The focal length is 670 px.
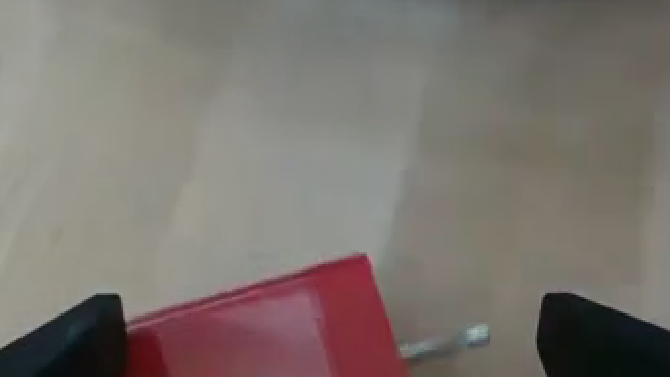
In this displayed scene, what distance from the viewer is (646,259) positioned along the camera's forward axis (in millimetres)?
123

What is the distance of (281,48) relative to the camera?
0.138 m

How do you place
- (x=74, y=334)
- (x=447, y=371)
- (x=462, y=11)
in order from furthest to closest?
(x=462, y=11), (x=447, y=371), (x=74, y=334)

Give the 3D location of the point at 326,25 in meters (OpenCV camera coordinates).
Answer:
(-0.002, -0.034, 0.139)

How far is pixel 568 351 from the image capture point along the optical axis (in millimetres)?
101

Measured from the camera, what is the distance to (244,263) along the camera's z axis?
0.125 metres

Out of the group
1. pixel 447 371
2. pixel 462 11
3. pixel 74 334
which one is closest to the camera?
pixel 74 334

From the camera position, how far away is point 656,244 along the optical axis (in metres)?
0.123

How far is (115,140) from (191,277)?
0.034 m

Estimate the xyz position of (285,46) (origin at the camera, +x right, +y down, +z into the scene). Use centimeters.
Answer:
(-1.1, -2.9, 13.8)

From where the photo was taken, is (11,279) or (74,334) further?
(11,279)

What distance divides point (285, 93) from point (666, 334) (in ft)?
0.260

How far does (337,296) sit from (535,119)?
5.5cm

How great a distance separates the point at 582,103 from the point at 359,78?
43 millimetres

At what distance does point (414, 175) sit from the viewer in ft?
0.422

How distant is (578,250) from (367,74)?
2.04 inches

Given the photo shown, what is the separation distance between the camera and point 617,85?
0.133 metres

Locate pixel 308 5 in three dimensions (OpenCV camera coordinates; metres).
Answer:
(-0.006, -0.039, 0.141)

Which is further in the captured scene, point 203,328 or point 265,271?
point 265,271

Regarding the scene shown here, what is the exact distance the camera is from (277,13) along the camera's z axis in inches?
5.53

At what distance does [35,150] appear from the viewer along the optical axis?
133 mm

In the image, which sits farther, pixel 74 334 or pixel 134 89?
pixel 134 89

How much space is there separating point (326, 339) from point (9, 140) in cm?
8.2
